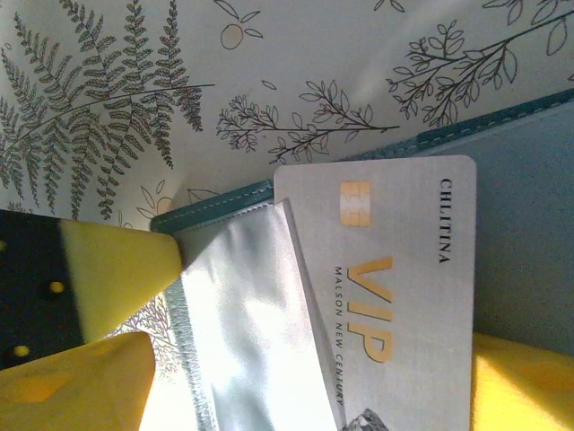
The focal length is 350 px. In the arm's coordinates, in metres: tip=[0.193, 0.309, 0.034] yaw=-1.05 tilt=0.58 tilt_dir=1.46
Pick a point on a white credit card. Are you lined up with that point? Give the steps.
White credit card: at (404, 287)
Going straight down, the gripper lands at: (305, 337)
Gap right in the image: about 0.028 m
Gap up in the image: about 0.020 m
Image right, in the arm's axes = (cos(yaw), sin(yaw)) = (cos(-1.05), sin(-1.05)) = (0.498, -0.867)
Image up, in the arm's axes = (-sin(yaw), cos(yaw)) = (0.867, 0.498)
Move = gap right * image right + gap up * image up = 0.028 * (0.498, -0.867) + 0.020 * (0.867, 0.498) = (0.031, -0.014) m
New position = tip + move = (0.193, 0.309) + (0.031, -0.014) = (0.224, 0.295) m
Distance to move = sqrt(0.031^2 + (-0.014)^2) = 0.034 m
Lined up (within 0.02 m)? 0.034 >= 0.02, so no
